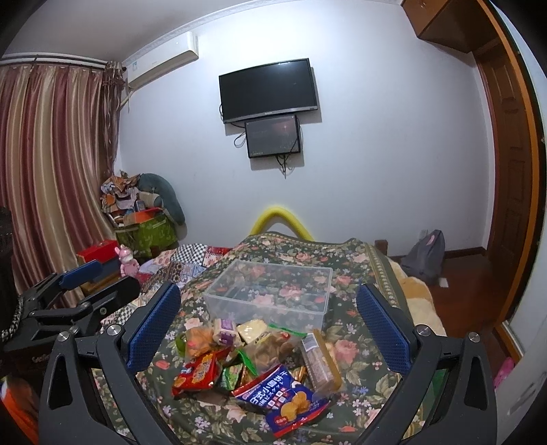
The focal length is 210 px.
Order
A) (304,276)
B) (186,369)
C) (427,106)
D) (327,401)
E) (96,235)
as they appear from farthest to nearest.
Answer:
(96,235) → (427,106) → (304,276) → (186,369) → (327,401)

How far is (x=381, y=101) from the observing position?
47.62 inches

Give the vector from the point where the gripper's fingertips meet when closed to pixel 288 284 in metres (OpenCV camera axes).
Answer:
(0.054, 0.109, 0.394)

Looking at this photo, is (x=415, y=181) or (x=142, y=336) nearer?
(x=142, y=336)

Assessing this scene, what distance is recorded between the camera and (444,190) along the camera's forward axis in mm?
1276

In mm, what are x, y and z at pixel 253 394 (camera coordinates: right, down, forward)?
(-19, 221, 215)

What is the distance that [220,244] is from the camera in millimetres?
1879

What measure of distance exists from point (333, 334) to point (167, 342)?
34.3 cm

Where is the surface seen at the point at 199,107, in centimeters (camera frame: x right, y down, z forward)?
(-58.0, -102.0, 153.9)

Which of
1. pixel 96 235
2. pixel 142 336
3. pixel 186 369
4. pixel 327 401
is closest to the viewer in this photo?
pixel 142 336

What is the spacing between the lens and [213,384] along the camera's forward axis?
22.0 cm

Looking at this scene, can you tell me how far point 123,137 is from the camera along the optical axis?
1.783 meters

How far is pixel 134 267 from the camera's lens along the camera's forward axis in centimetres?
104.5

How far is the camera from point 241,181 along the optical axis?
166.4 cm

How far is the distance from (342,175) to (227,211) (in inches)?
38.44

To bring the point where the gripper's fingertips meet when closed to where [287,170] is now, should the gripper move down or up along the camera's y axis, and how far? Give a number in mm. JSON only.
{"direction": "up", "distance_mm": 463}

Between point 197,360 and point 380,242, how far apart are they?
958 millimetres

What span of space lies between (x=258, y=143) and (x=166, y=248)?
3.965 feet

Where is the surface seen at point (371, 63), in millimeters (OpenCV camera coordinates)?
(805, -1263, 1114)

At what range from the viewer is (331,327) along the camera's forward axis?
38.2cm

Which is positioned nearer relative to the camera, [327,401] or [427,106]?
[327,401]

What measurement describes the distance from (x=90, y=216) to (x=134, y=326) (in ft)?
6.642

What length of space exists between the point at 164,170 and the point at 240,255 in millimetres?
1485

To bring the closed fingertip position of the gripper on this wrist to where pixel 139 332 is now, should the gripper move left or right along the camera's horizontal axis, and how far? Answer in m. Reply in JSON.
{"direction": "left", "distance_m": 0.054}

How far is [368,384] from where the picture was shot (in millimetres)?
234

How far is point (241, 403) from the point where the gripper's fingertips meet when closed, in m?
0.251

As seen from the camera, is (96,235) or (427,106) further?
(96,235)
